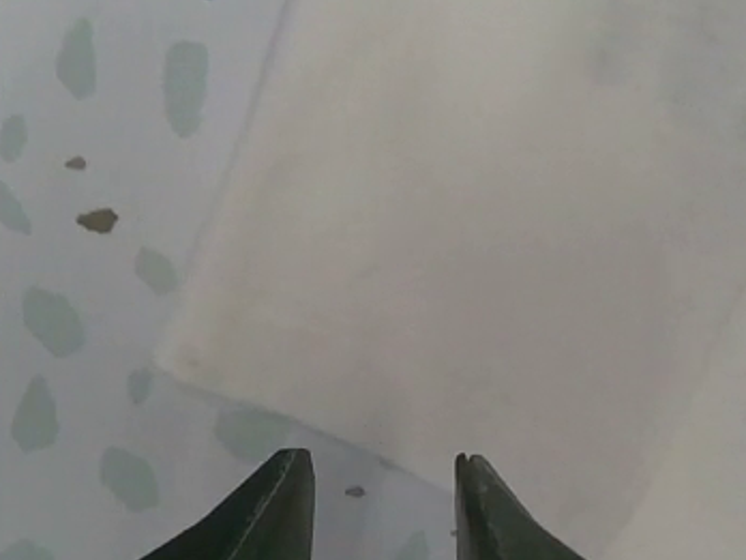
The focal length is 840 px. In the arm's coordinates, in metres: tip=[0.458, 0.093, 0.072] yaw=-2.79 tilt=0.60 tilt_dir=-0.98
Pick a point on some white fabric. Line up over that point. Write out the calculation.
White fabric: pixel (588, 39)
Where the gripper would land: (429, 370)
Offset right in the picture: about 0.034 m
Offset up in the picture: about 0.076 m
Picture right, in the arm's axes = (cos(yaw), sin(yaw)) = (cos(-2.79), sin(-2.79)) = (-0.939, -0.344)
Picture up, in the arm's axes = (-sin(yaw), cos(yaw)) = (0.344, -0.939)
Move = offset right * picture right + offset up * picture up = 0.034 * (-0.939, -0.344) + 0.076 * (0.344, -0.939) = (-0.006, -0.083) m
New position = tip + move = (0.458, 0.093) + (-0.006, -0.083) = (0.452, 0.010) m
Distance to move = sqrt((-0.006)^2 + (-0.083)^2) = 0.083 m
Already lined up (within 0.02 m)? 0.083 >= 0.02, so no
